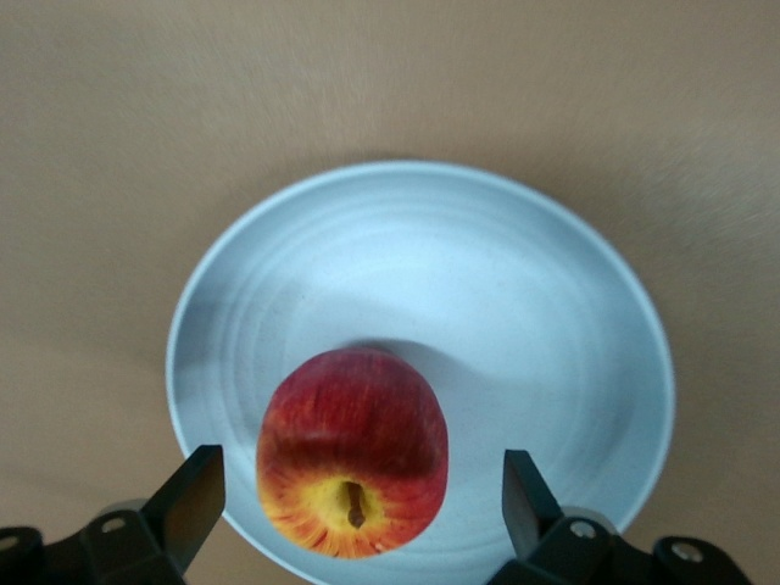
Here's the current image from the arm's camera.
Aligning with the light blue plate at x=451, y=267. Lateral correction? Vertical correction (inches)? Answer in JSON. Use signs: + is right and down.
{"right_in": 1.3, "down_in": -2.8}
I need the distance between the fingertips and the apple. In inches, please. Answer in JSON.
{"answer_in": 0.9}
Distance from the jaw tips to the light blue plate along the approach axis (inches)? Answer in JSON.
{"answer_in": 1.0}
